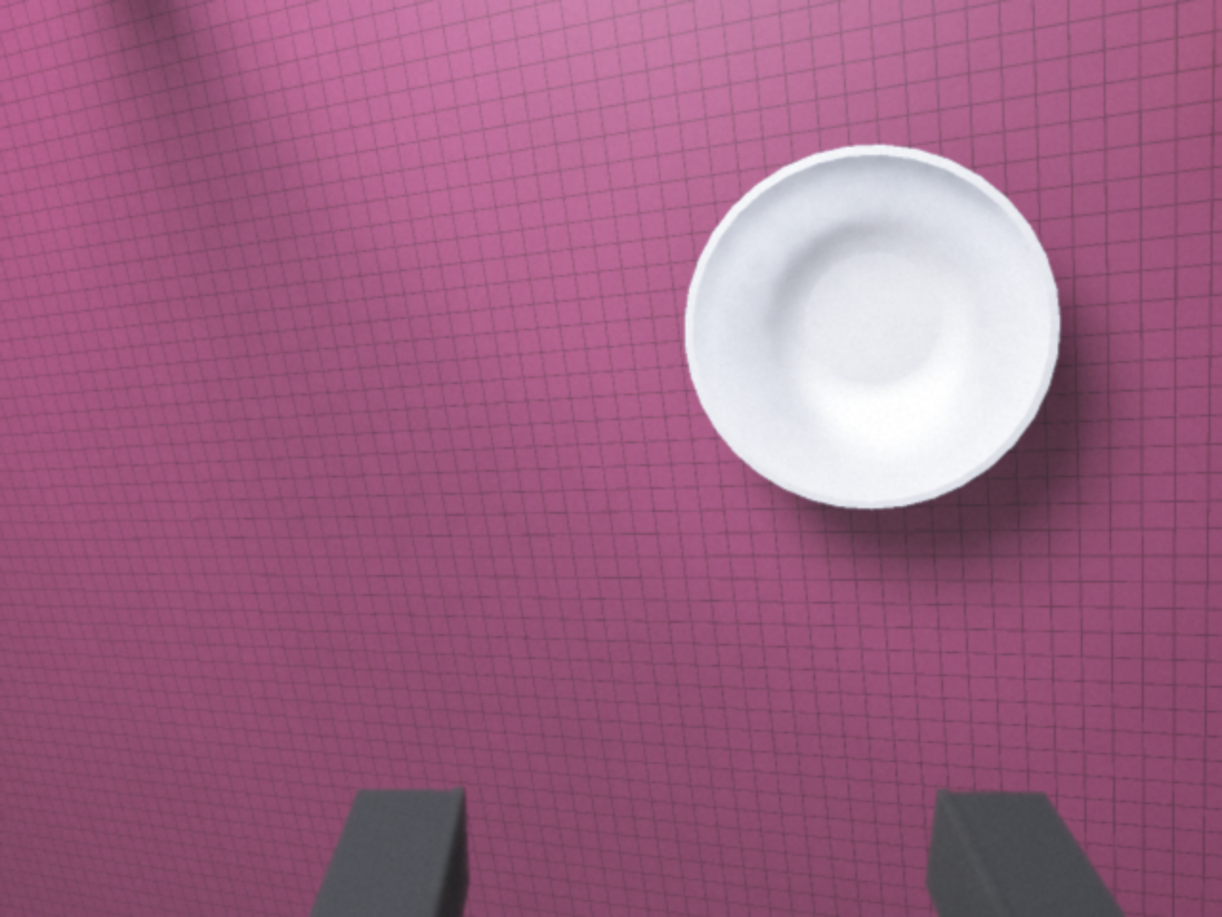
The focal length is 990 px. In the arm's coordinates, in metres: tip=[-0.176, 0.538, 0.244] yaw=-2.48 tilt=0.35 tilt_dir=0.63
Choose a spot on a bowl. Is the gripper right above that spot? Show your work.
Bowl: at (871, 327)
Going straight down, the gripper lands at: (912, 338)
Offset right in the image ≈ -0.017 m
Offset up in the image ≈ 0.003 m
Image right, in the arm's axes = (cos(yaw), sin(yaw)) = (cos(-2.48), sin(-2.48)) = (-0.789, -0.614)
Image up, in the arm's axes = (-sin(yaw), cos(yaw)) = (0.614, -0.789)
Move = offset right × image right + offset up × image up = -0.017 × (-0.789, -0.614) + 0.003 × (0.614, -0.789) = (0.015, 0.008) m
Goal = tip + move = (-0.176, 0.538) + (0.015, 0.008) = (-0.161, 0.546) m
Distance to move = √(0.015² + 0.008²) = 0.017 m
Lined up (within 0.02 m)? 0.017 < 0.02, so yes
